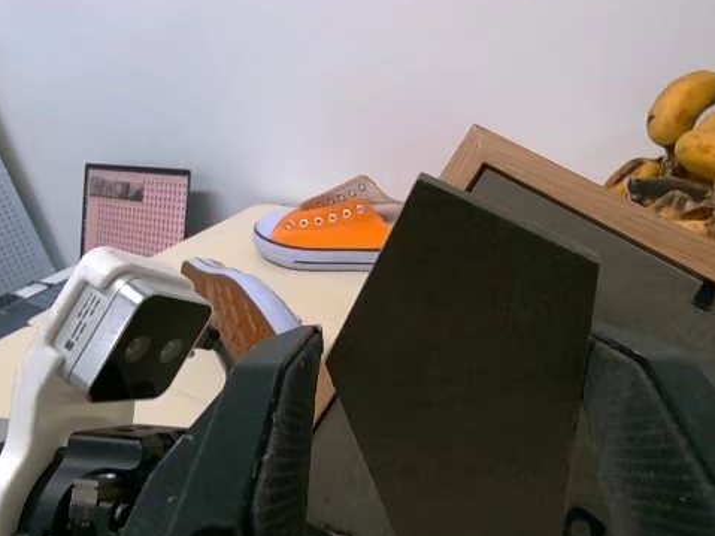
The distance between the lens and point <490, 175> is 6.1 inches.
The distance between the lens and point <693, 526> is 2.5 inches.
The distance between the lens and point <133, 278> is 7.1 inches.
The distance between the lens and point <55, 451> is 7.1 inches.
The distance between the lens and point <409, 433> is 4.6 inches.
